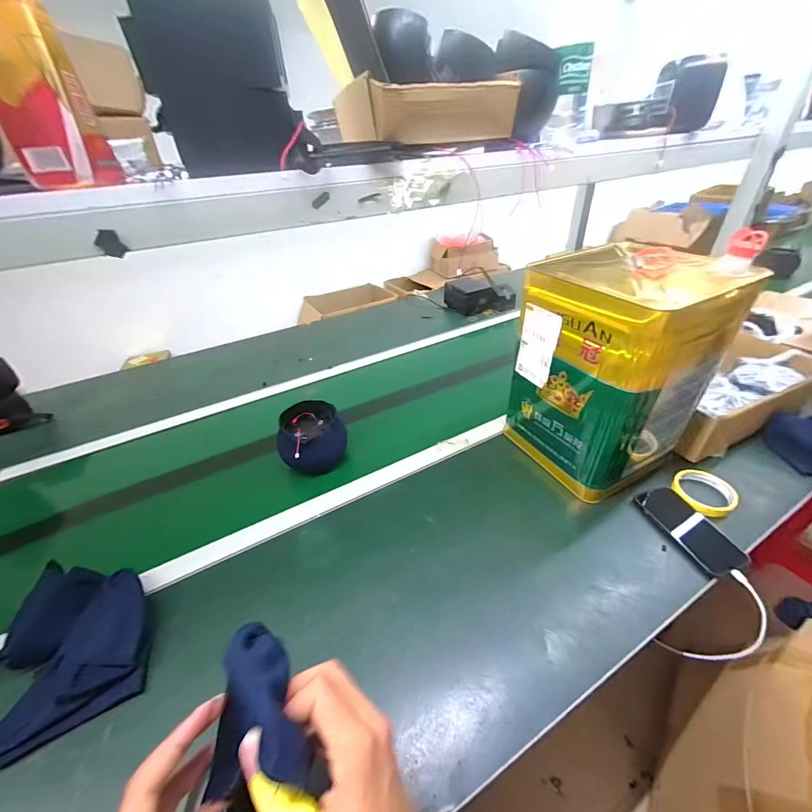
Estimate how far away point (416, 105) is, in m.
0.49
